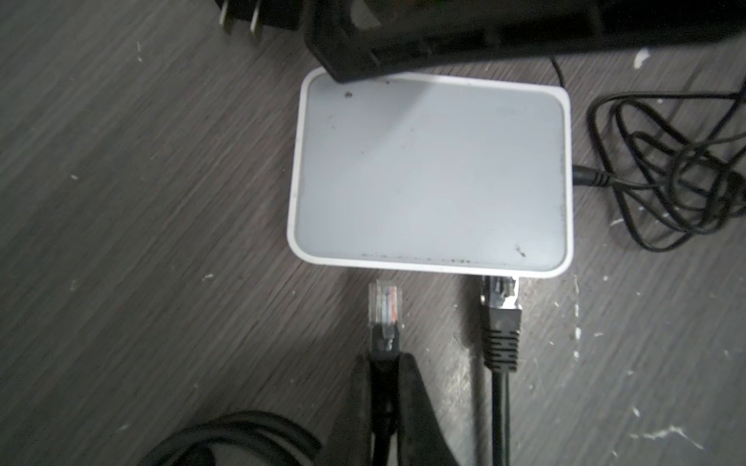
The switch at (428, 173) measures 3 inches across.
Comparing how far the switch at (428, 173) and the barrel connector at (589, 177) are from the camera, the nearer is the switch.
